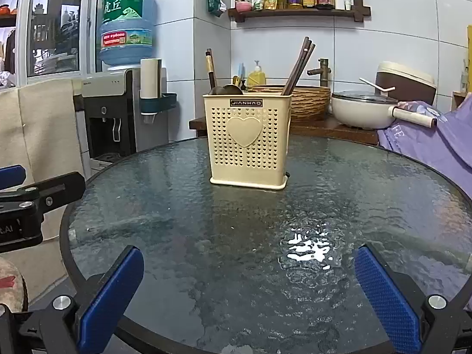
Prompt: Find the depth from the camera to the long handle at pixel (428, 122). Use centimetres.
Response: 73.8 centimetres

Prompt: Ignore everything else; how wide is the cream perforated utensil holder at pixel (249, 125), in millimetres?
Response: 133 millimetres

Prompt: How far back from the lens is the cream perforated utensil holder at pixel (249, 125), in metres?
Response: 0.418 metres

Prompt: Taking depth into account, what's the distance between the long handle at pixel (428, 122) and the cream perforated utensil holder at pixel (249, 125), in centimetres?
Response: 69.6 centimetres

